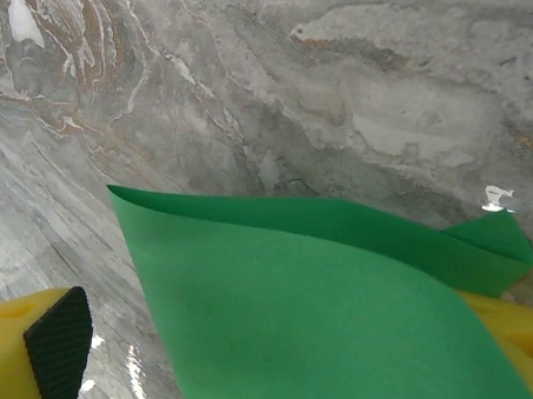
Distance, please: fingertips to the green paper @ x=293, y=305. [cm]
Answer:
1.4 cm.
